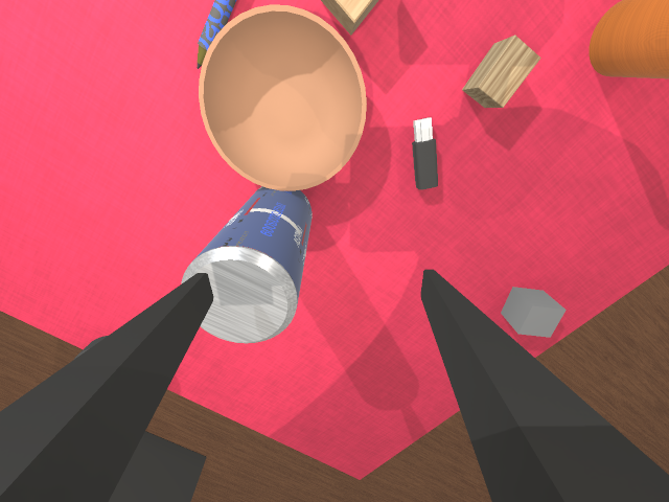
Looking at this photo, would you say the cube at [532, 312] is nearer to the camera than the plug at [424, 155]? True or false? False.
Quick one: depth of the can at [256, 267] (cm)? Around 12.7 centimeters.
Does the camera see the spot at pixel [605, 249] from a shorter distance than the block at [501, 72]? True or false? False.
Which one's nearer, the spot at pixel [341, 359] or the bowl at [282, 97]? The bowl at [282, 97].
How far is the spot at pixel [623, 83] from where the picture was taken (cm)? Around 21.8 centimeters.
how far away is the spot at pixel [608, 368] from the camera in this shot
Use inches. Around 54.9 inches.
